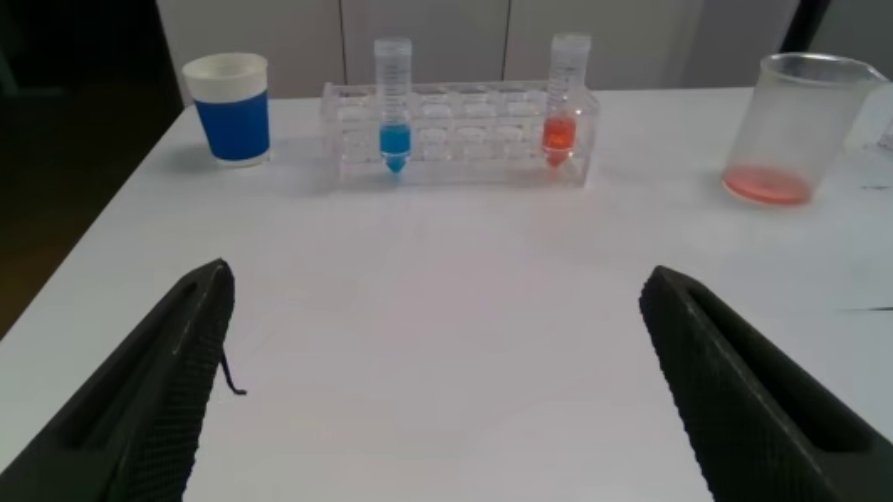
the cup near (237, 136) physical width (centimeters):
6.2
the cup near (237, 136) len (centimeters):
10.6
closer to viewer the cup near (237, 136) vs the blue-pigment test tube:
blue-pigment test tube
